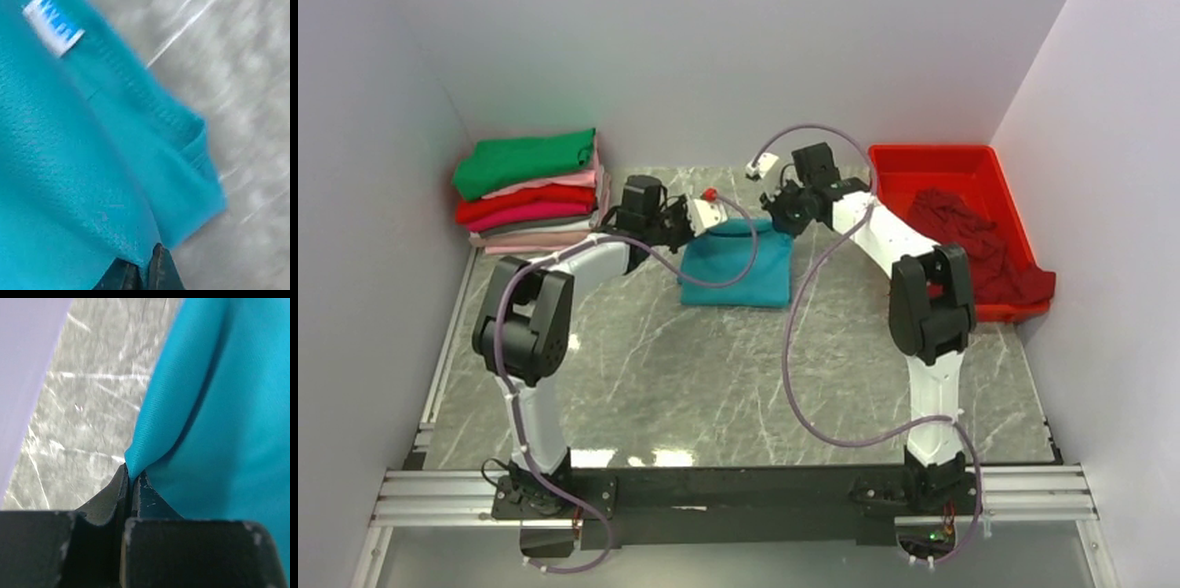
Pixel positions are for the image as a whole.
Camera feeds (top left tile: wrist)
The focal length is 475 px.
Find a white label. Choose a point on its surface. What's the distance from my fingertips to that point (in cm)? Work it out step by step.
Where the fingertips would meet: pixel (145, 258), depth ≈ 14.9 cm
White label: pixel (53, 23), depth ≈ 21.4 cm
Ahead = object depth - fingertip depth = 21.4 - 14.9 = 6.5 cm
Right of the fingertips ≈ -4.4 cm
Down from the fingertips ≈ -9.8 cm
Total distance = √(ahead² + right² + down²) = √(6.5² + (-4.4)² + (-9.8)²) = 12.6 cm
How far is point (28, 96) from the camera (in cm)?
17.5
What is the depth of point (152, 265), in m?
0.13
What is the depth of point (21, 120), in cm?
17.4
